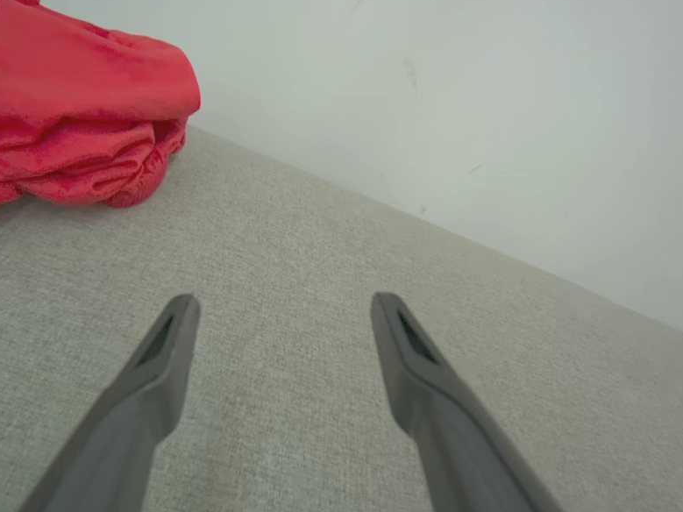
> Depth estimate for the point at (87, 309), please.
approx. 0.180 meters
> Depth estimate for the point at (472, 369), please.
approx. 0.270 meters
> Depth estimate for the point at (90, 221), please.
approx. 0.215 meters
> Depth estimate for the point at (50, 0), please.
approx. 0.499 meters
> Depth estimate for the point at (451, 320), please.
approx. 0.297 meters
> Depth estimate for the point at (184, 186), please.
approx. 0.275 meters
